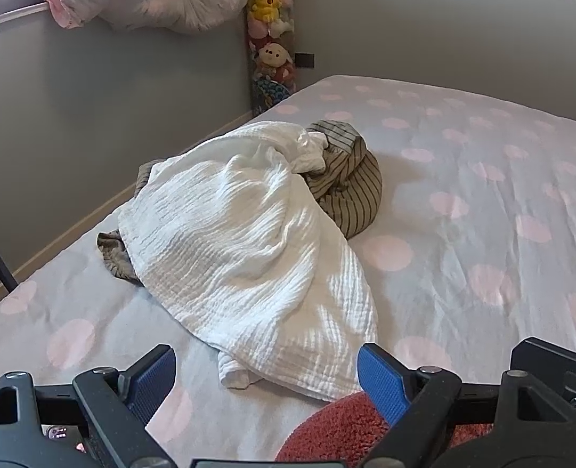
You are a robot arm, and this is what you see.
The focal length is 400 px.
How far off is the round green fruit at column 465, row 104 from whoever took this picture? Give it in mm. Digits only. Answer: no round green fruit visible
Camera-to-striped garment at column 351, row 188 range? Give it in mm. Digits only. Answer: 664
